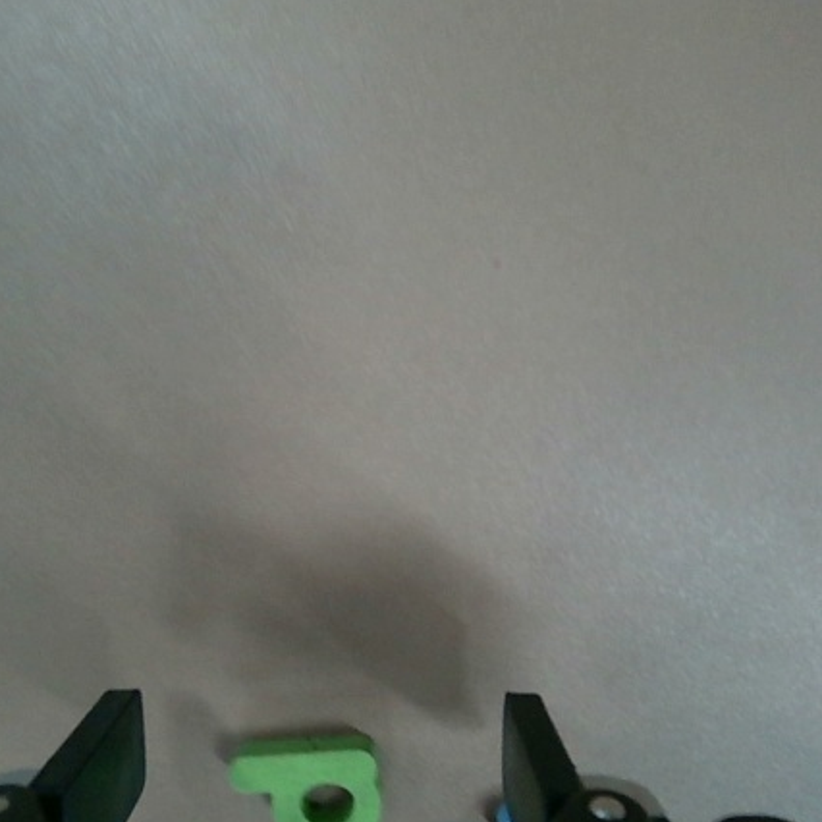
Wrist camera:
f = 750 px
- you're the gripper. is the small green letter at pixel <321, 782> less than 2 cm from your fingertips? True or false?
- true
